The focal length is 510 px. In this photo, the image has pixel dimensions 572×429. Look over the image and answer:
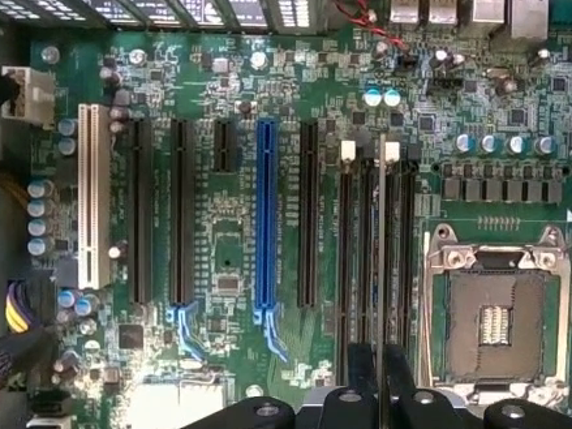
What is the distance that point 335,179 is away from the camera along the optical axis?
0.829 ft

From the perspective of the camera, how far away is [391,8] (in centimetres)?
22.9

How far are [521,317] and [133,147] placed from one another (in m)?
0.208

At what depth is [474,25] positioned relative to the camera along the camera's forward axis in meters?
0.224

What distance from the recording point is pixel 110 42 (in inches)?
10.05

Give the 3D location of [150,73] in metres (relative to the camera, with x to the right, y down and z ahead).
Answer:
(-0.065, -0.068, 0.255)

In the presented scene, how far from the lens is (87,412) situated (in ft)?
0.881

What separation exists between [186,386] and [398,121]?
167mm

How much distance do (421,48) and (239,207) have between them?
0.119 m

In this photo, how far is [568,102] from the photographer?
24.3cm

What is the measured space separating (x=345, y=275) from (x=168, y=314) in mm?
86

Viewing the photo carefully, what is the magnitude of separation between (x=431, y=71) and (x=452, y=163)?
0.154 ft

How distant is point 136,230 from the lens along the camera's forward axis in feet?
0.827

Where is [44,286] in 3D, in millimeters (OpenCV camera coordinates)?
(-114, 34, 255)

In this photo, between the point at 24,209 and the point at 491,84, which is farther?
the point at 24,209

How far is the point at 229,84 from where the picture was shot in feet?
0.831

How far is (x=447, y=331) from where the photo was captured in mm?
252

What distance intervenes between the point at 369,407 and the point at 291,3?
0.161 metres

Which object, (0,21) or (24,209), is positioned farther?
(24,209)

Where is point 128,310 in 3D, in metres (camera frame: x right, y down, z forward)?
(-0.078, 0.048, 0.264)
